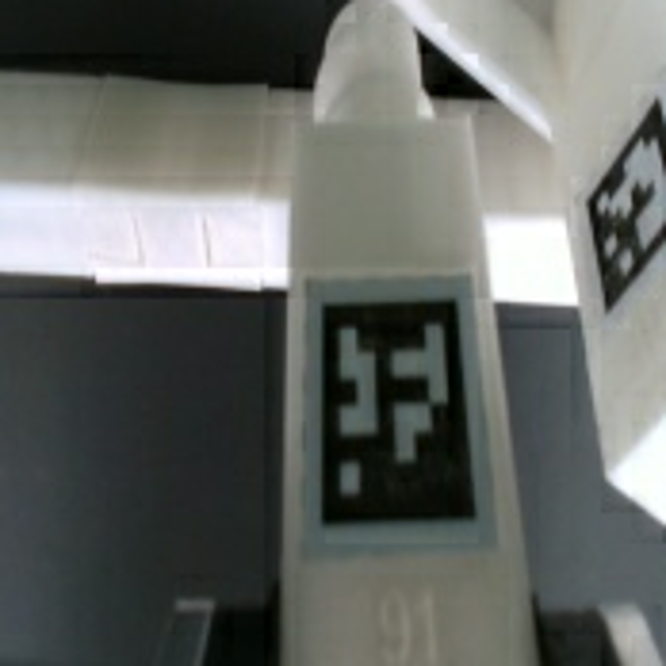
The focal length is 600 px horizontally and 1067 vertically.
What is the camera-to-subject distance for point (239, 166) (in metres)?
0.177

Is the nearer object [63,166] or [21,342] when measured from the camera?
[63,166]

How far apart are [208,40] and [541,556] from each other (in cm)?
20.6

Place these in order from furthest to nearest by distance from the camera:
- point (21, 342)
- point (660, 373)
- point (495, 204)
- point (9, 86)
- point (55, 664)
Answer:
point (55, 664)
point (21, 342)
point (9, 86)
point (495, 204)
point (660, 373)

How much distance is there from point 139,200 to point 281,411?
0.098m

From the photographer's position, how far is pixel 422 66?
0.184 m

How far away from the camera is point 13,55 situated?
0.192 m

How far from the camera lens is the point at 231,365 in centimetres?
24.6

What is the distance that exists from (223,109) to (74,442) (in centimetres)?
13.5

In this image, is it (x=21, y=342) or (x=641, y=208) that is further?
(x=21, y=342)

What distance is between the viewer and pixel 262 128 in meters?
0.183

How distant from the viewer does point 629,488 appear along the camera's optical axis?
115mm

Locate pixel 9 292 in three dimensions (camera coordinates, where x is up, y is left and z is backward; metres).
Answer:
(0.009, 0.122, -0.236)

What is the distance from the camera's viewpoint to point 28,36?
0.619ft

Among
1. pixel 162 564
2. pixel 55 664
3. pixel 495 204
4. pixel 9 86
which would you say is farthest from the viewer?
pixel 55 664

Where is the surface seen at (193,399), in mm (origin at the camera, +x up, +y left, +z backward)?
(-16, 58, -257)

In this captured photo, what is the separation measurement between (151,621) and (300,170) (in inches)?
11.22

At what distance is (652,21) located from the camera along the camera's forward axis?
0.430 feet

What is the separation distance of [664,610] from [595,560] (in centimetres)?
4.8

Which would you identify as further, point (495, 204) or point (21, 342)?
point (21, 342)

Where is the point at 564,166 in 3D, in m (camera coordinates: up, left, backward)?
(0.023, -0.057, -0.147)

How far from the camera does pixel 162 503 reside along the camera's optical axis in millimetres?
290

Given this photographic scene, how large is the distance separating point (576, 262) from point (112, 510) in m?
0.233
